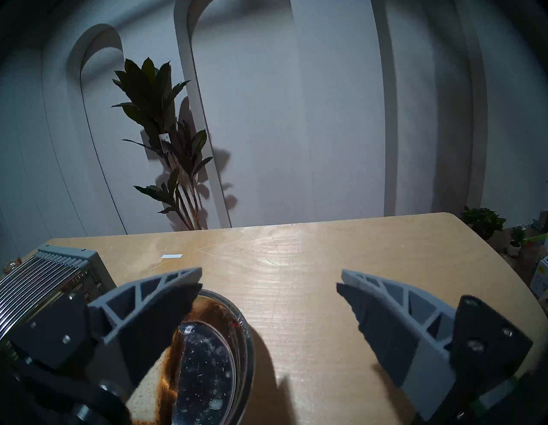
Find out if the shiny round metal plate located at (241, 342) is farther than 8 centimetres from the camera
Return a boolean. Answer: True
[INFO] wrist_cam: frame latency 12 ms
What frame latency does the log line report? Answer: 12 ms
Is the point at (209, 389) less than 9 centimetres from the camera? Return a boolean. Answer: False
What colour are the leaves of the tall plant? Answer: The leaves are dark green.
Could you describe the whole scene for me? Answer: A two-fingered gripper reaches over a light wooden table, with a round shiny dish near its left finger and a metallic ribbed object at the left edge. Behind the table is a pale wall with arched shapes, and a tall leafy plant stands in front of it. More greenery and some clutter can be seen at the far right.
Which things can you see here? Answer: I can see a wooden table, a tall leafy plant, a round shiny dish, a metallic ribbed object, a pale wall with arches, a smaller plant and the gripper's two fingers.
How far does the camera sit from the point at (229, 17)? Round it. Don't use digits. Answer: One hundred thirty centimetres
Tell me the distance between the pale wooden table located at (296, 261) and the shiny round metal plate located at (241, 342). Round it. Don't use digits. Answer: Sixteen centimetres
